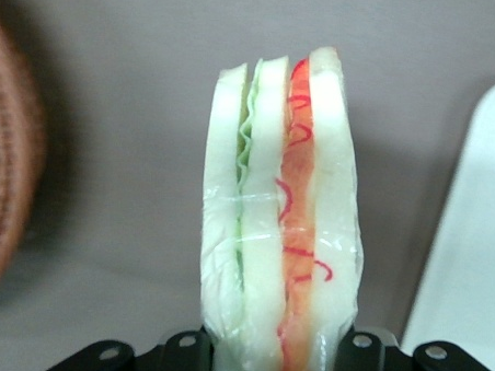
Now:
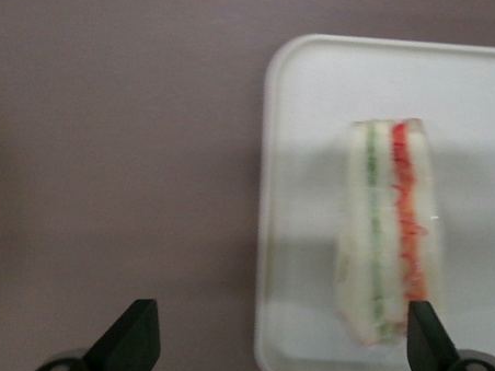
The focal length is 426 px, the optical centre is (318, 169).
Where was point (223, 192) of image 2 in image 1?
[386, 217]
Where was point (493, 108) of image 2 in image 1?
out of view
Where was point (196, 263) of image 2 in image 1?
hidden
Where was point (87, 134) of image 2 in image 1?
hidden
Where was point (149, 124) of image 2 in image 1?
hidden
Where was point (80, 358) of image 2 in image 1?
on the gripper
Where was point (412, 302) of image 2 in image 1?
on the gripper
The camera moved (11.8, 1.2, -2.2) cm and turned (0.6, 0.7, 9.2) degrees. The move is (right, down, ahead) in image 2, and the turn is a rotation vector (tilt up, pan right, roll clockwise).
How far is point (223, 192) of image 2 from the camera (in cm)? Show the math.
Match in image 1: (386, 217)
Lens distortion: small
Without the rotation = (386, 217) rotated by (-0.6, -0.7, -9.2) degrees = (388, 210)
Shift in x = 388 − 223 = 165 px
Pixels from centre = 388 − 318 = 70 px
Depth = (focal length × move right − pixels from centre × move ahead) ÷ shift = (426 × 11.8 − 70 × (-2.2)) ÷ 165 = (5026.8 − (-154)) ÷ 165 = 5180.8 ÷ 165 = 31.4 cm
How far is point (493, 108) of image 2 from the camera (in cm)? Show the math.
Match in image 1: out of view, so can't triangulate
Depth by eye ≈ 29.8 cm
